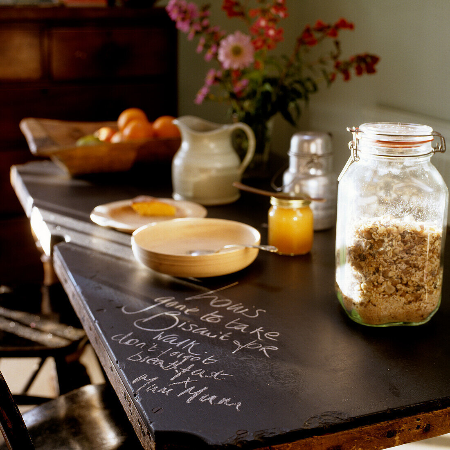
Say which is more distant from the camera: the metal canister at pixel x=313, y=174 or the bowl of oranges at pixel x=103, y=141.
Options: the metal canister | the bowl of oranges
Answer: the bowl of oranges
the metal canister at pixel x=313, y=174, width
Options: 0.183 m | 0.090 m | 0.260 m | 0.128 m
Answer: 0.090 m
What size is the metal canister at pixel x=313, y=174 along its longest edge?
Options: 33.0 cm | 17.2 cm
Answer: 17.2 cm
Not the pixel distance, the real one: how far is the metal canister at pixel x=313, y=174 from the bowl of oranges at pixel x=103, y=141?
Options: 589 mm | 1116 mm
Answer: 589 mm
